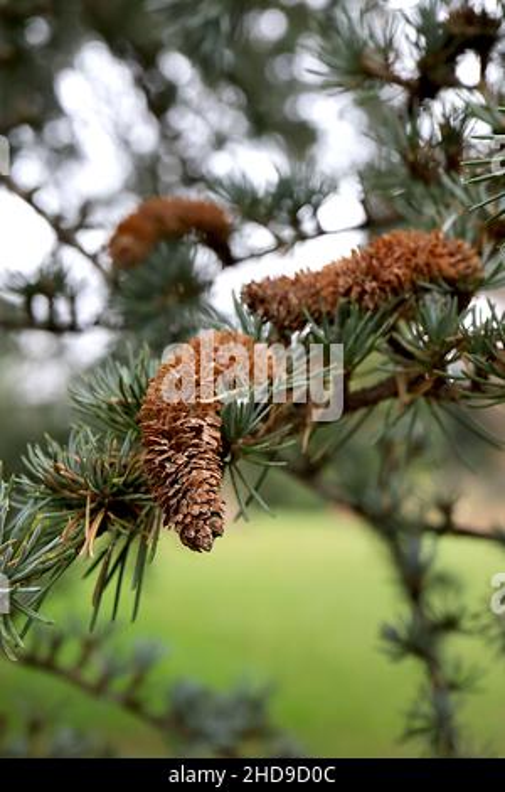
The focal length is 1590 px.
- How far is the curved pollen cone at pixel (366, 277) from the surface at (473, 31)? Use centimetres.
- 9.1 cm
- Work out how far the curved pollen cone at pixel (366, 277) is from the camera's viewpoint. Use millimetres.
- 341 mm
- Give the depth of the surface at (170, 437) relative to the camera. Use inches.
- 12.0 in
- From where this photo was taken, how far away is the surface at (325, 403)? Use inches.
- 13.5 in
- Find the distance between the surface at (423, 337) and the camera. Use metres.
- 0.339 m
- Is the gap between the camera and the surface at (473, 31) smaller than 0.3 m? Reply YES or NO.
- NO
